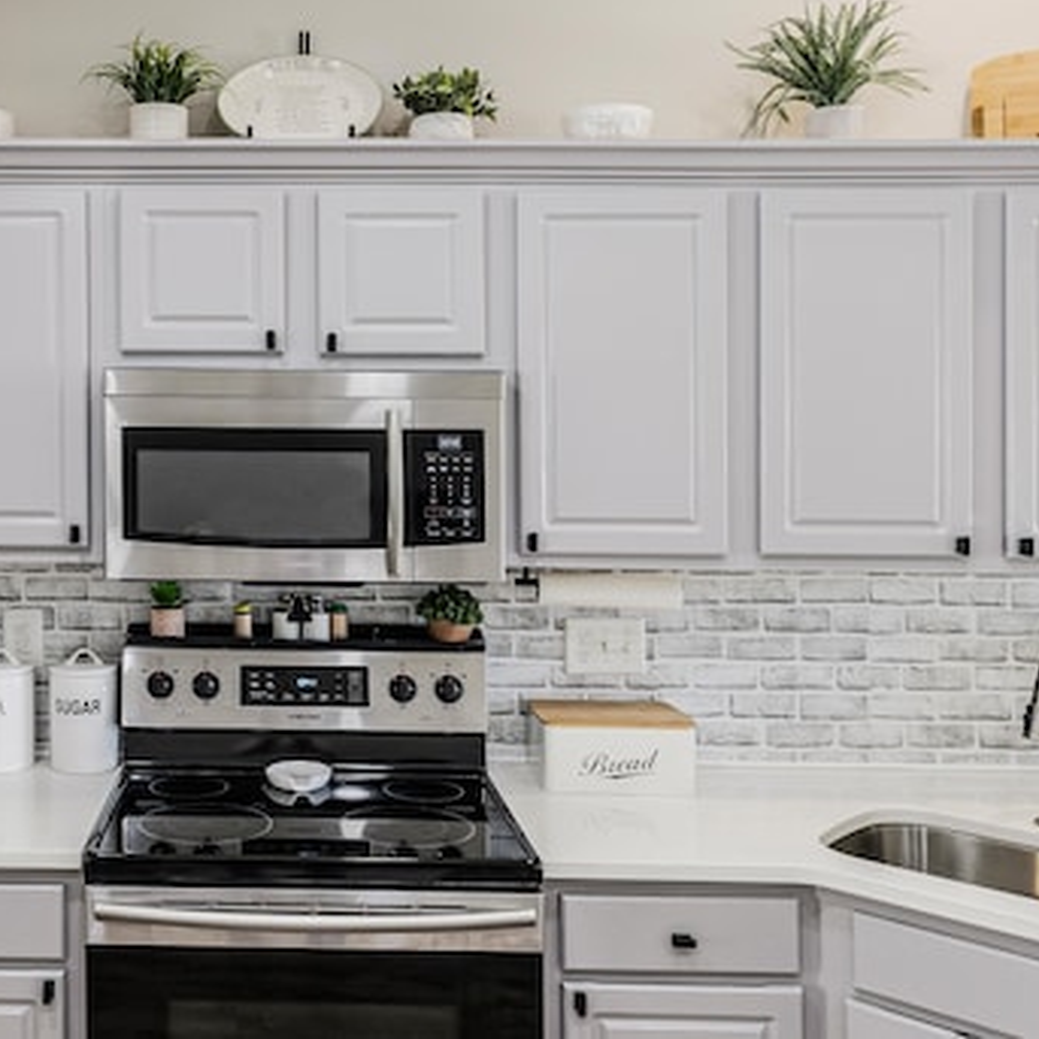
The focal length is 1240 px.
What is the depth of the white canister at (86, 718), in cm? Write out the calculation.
Edges: (82, 646), (82, 775)
Real size ≈ 27.0 cm
Size in pixels = 775 − 646 = 129 px
Depth = focal length × real size / size in pixels = 1240 × 27.0 / 129 = 259.5 cm
